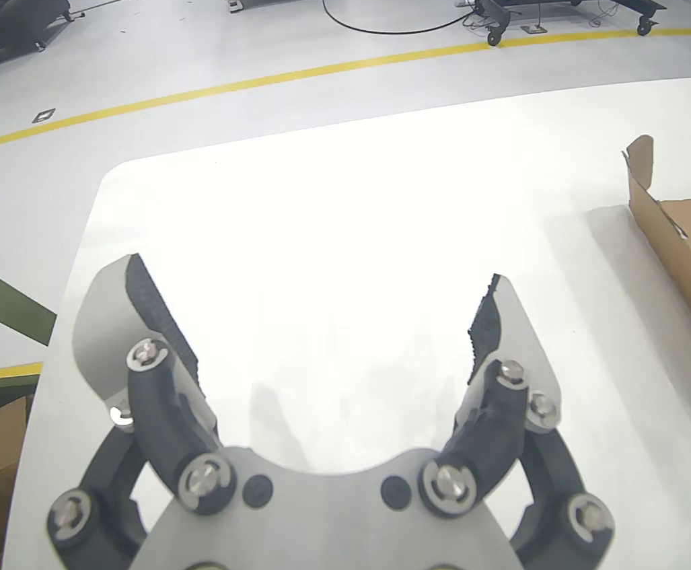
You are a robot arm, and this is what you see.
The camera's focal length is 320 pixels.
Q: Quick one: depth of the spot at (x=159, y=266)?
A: roughly 258 millimeters
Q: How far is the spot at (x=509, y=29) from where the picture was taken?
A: roughly 1795 millimeters
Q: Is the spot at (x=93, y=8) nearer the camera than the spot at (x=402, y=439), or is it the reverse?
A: the spot at (x=402, y=439)
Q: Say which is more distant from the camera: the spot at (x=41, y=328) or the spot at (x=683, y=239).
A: the spot at (x=41, y=328)
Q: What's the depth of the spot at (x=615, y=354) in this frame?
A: roughly 212 millimeters
